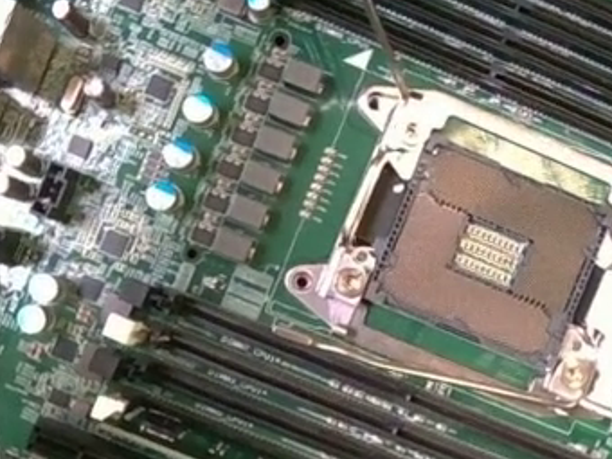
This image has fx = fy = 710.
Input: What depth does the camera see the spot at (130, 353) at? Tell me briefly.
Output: Maybe 19.9 cm.
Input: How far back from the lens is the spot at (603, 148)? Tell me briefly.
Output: Depth: 20.9 cm.
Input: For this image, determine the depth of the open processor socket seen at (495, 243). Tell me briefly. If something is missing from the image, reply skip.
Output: Estimated at 20.7 cm.
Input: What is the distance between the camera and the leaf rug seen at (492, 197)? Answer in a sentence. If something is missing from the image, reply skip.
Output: skip
